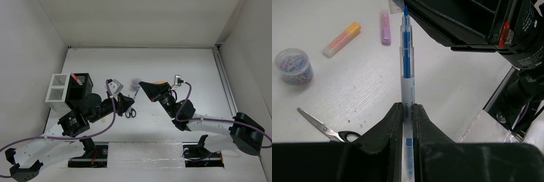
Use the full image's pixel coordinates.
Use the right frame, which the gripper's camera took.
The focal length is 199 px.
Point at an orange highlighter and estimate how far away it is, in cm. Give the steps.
Pixel: (342, 39)
Edge pixels: (325, 55), (360, 24)
Span in pixels = sqrt((360 - 325)^2 + (55 - 24)^2) = 47 px
True span: about 11.8 cm
Depth = focal length * true span / span in pixels = 199 * 11.8 / 47 = 50.0 cm
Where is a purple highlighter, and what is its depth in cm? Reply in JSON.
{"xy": [386, 28], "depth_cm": 53.0}
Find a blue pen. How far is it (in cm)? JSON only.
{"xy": [406, 58], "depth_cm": 12.9}
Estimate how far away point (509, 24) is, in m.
0.154
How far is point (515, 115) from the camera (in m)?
0.523
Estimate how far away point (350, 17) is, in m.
0.533
